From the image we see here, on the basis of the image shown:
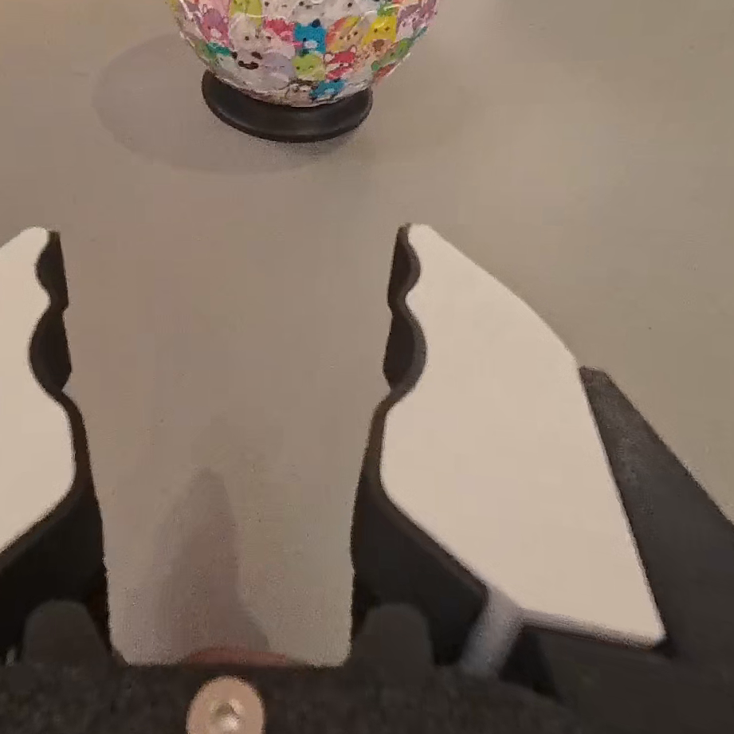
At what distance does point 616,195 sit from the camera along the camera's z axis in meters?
0.326

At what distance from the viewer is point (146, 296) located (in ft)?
0.775

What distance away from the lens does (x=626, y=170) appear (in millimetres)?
338

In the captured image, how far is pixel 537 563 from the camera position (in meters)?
0.073

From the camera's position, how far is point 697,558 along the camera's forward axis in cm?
7.7

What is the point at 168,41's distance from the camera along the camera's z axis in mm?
332

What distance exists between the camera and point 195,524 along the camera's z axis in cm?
19.7

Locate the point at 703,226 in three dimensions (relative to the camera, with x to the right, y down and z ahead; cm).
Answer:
(14.6, -6.8, 32.5)

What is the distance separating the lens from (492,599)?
0.227 feet

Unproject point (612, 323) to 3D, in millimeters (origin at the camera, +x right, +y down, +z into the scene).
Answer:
(91, -21, 279)

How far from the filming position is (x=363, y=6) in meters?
0.237

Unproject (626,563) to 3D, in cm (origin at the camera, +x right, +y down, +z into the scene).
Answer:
(2.4, 1.9, 7.5)
